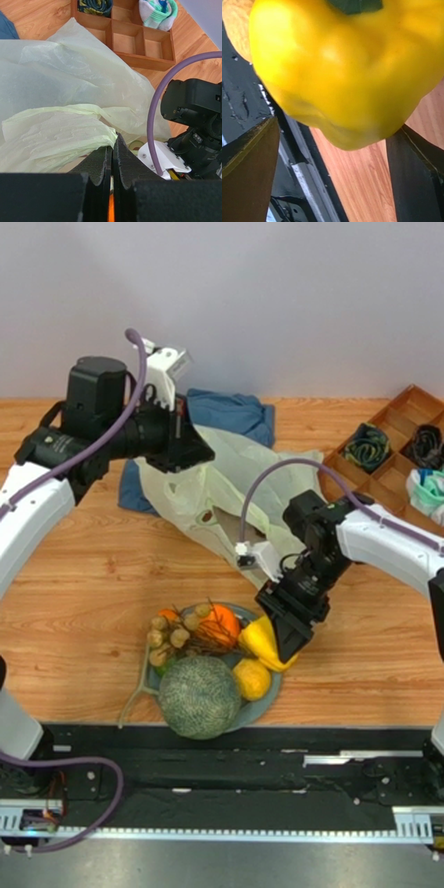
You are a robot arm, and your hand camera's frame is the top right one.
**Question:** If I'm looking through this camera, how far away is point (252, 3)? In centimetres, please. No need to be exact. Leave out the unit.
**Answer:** 14

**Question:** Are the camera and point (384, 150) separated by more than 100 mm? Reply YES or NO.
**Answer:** YES

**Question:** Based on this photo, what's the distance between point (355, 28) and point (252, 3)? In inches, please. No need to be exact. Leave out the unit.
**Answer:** 3

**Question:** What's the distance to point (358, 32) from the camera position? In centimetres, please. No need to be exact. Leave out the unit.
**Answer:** 10

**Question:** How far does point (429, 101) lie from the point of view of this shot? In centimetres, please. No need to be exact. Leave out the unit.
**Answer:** 18

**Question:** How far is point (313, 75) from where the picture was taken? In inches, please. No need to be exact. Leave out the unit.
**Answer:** 4

